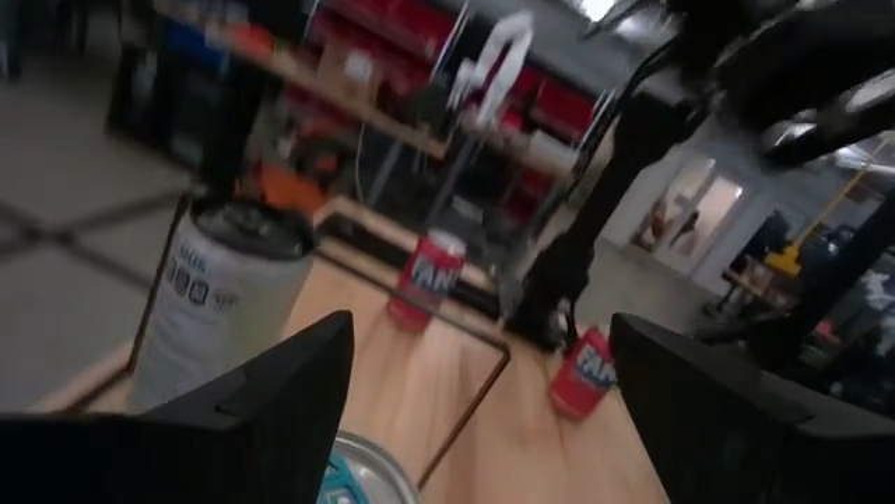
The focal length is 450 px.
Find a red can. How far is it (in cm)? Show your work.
Position in the image: (582, 384)
Endpoints: (564, 361), (607, 390)
Size in the image = √((607 - 564)² + (390 - 361)²) = 52 px
True size ≈ 6.2 cm
Distance from the camera = focal length × true size / size in the image = 450 × 6.2 / 52 = 53.7 cm
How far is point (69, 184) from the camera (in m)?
1.92
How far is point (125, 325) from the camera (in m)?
1.43
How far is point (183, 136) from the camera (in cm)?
256.4
